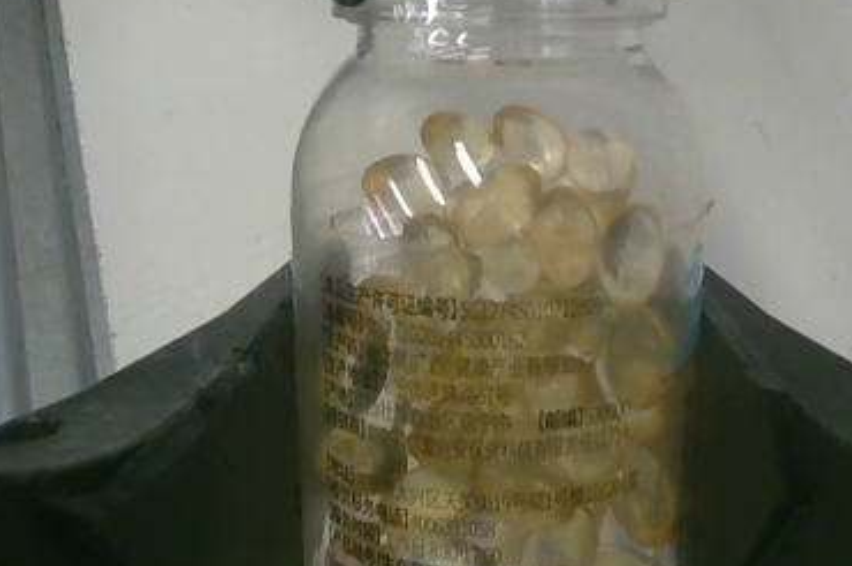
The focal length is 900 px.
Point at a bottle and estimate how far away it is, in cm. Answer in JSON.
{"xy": [500, 203], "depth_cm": 9.1}
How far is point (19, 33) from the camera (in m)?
0.439
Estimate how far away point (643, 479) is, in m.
0.095
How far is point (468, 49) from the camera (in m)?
0.094
